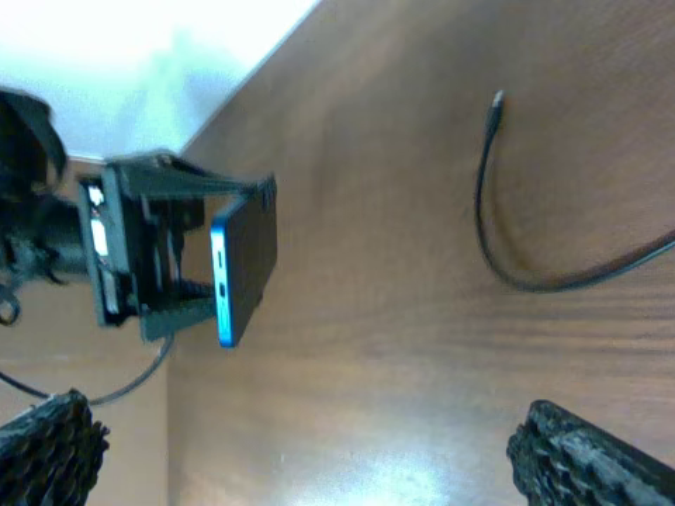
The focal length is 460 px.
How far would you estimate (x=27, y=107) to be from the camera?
0.298 m

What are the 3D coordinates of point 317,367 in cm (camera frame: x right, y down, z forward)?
(-2.3, 12.7, 50.4)

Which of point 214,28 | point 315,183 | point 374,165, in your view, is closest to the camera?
point 374,165

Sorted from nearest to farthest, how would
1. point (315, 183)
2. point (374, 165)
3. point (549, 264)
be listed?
point (549, 264) → point (374, 165) → point (315, 183)

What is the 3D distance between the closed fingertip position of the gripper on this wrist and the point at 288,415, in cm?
48.1

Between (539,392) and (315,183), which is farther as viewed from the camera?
(315,183)

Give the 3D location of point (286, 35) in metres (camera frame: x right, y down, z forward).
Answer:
(-0.068, -0.287, 0.597)

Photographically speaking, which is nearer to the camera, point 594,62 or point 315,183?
point 594,62

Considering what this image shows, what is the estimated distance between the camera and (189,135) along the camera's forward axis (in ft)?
2.869

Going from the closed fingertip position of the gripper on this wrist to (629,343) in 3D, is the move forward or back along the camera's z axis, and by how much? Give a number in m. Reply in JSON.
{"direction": "forward", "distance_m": 0.171}

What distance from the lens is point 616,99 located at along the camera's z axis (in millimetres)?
277

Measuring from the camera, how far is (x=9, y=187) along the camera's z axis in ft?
0.948

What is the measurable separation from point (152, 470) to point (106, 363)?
0.767 ft

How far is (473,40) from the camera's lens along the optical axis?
1.184 feet

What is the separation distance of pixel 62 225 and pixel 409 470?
330 mm

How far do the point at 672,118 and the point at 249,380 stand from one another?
0.543 metres

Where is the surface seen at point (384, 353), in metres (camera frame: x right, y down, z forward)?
(0.042, 0.092, 0.420)

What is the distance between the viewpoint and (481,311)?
34.3 cm

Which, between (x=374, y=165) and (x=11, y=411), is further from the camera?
(x=11, y=411)

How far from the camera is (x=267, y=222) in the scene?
30.9cm

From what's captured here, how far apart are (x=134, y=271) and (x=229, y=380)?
1.406 ft

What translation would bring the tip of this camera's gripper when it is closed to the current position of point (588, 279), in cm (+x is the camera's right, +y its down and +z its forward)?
(15.7, -1.9, 19.0)

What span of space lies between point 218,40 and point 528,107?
0.459 m

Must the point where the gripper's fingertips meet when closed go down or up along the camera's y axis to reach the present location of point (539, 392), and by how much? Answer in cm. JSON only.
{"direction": "down", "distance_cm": 5.7}

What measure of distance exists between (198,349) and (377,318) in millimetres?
465

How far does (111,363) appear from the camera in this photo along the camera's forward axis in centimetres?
87.6

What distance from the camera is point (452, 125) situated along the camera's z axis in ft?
1.224
